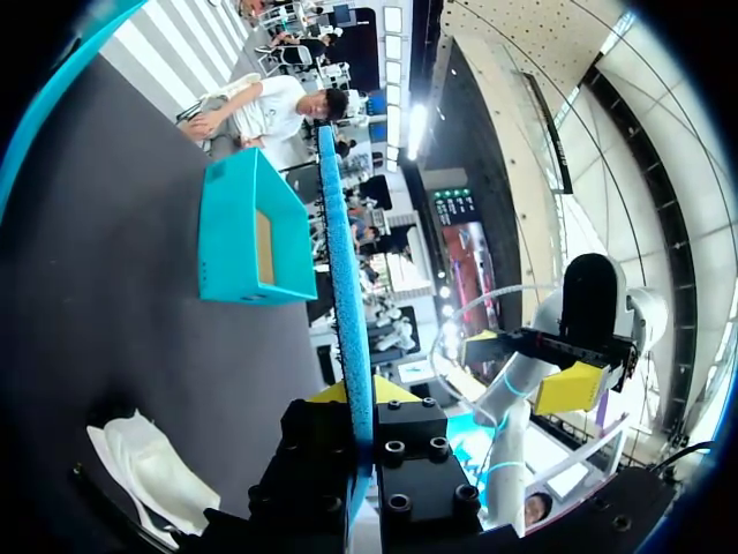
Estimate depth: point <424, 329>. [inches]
238.2

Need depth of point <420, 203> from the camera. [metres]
6.147

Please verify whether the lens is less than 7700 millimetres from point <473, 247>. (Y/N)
Y

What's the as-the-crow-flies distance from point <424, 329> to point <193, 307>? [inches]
239.4

